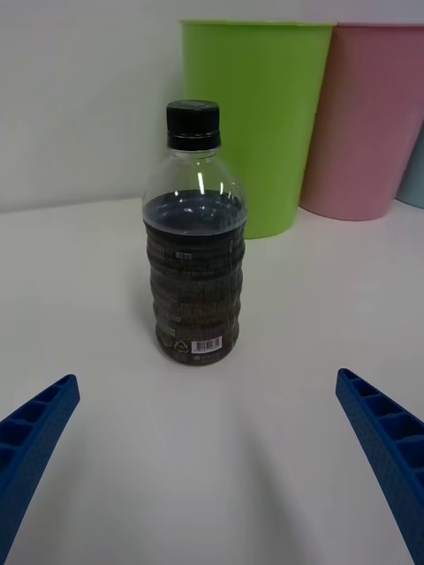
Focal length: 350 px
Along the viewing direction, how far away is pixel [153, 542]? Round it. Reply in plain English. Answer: I'd estimate 7 inches.
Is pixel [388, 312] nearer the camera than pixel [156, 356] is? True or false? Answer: false
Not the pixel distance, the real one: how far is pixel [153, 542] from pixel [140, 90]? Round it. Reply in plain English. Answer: Just about 19 inches.
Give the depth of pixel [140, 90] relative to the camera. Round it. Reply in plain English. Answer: The depth is 18 inches.
